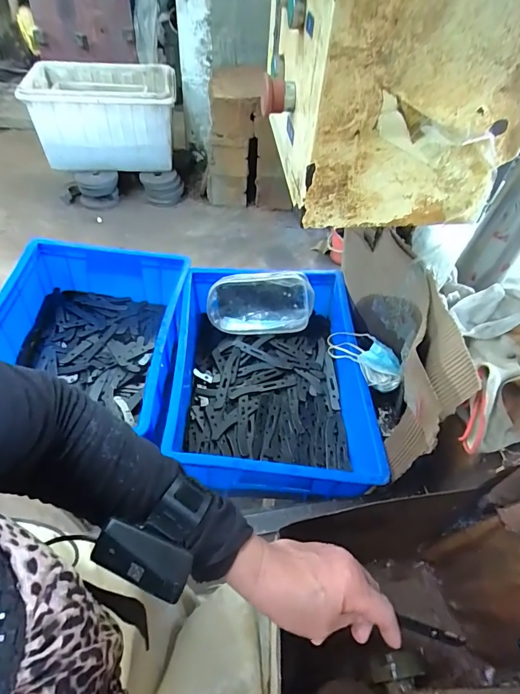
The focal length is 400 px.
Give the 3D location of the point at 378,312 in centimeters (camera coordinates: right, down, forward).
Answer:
(18.9, -5.4, 64.1)

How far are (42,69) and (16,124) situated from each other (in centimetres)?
50.6

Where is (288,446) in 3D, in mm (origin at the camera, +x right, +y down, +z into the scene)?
(46, 160, 650)

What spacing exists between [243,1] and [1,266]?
155.5cm

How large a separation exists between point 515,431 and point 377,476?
0.596 ft

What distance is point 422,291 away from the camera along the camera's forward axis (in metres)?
0.507

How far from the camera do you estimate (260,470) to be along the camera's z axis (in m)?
0.519

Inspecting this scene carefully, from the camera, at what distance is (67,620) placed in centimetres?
19.1

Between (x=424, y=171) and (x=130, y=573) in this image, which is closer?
(x=130, y=573)

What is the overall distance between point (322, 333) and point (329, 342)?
12.7cm

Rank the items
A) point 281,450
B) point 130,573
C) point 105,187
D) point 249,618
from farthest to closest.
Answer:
point 105,187 > point 281,450 > point 249,618 > point 130,573

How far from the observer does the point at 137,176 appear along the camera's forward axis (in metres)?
2.075

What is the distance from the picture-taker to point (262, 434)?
659 mm

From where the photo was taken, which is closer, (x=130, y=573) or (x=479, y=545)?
(x=130, y=573)

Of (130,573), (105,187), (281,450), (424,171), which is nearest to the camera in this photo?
(130,573)

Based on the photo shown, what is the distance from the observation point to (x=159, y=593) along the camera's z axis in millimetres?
275

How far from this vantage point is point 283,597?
0.312 metres

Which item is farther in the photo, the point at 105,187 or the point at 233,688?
the point at 105,187

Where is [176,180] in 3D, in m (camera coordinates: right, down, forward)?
(-0.420, -0.839, 2.028)

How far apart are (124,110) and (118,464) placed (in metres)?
1.965

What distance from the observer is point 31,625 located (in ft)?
0.581

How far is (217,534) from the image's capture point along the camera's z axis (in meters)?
0.318

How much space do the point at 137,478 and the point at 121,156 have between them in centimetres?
190.7
